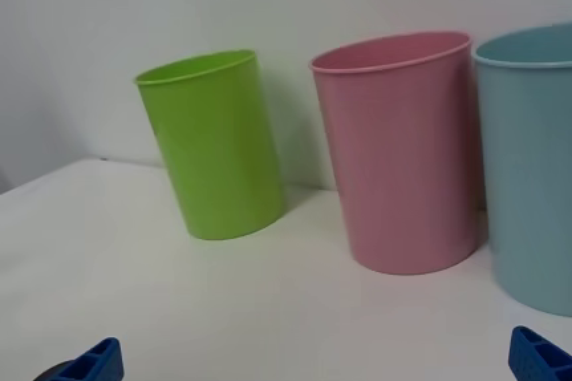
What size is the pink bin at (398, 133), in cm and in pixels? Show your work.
Actual size: about 26.4 cm
Edges: (388, 38), (420, 272)
Apparent size = sqrt((420 - 388)^2 + (272 - 38)^2) = 236 px
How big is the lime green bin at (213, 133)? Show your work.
Actual size: about 26.5 cm
Edges: (191, 57), (249, 231)
Apparent size = sqrt((249 - 191)^2 + (231 - 57)^2) = 183 px
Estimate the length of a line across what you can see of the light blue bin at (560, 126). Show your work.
Actual size: about 26.3 cm
Edges: (555, 25), (555, 312)
Apparent size = 312 - 25 = 287 px
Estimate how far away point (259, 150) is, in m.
0.68
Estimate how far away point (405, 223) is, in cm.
52.4
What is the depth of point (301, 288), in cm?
56.7
